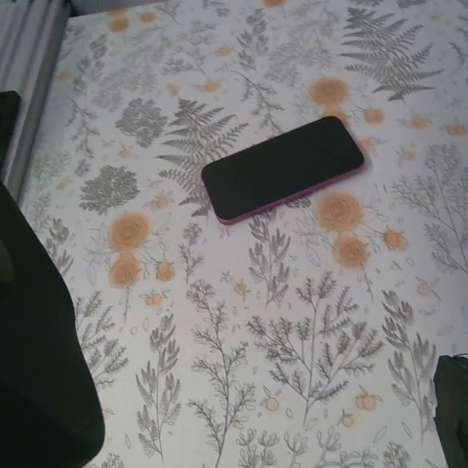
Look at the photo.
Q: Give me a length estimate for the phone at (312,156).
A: 0.146 m
